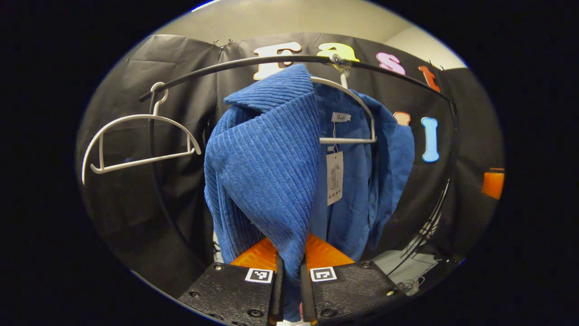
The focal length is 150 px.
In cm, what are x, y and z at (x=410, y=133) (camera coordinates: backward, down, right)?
(-20.3, -7.1, 23.9)

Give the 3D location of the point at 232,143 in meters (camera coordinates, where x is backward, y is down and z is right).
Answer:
(-0.075, -0.014, -0.031)

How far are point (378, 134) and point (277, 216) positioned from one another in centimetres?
28.5

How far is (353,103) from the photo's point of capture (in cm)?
21.1

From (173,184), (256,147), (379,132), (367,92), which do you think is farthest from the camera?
(367,92)

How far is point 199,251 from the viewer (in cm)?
48.1

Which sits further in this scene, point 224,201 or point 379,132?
point 379,132

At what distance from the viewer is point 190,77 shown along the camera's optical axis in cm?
16.5

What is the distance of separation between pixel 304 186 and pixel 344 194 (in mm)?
181

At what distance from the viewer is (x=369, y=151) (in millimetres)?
260

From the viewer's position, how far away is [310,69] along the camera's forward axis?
1.841 ft

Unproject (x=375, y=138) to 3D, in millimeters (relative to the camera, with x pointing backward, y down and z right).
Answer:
(-270, -65, 187)

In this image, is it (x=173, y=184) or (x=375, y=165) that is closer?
(x=375, y=165)

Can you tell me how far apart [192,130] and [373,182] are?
0.69 metres

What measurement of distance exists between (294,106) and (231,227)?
3.97 inches

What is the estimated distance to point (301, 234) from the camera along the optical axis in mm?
79

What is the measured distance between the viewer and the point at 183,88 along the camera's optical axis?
43.9cm

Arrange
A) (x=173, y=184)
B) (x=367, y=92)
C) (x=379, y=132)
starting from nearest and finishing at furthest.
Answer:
(x=379, y=132), (x=173, y=184), (x=367, y=92)

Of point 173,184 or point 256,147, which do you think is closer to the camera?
point 256,147

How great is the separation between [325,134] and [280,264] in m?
0.17

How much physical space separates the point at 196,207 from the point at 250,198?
657 mm

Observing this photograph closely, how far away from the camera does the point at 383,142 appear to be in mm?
248

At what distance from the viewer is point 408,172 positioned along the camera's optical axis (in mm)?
216
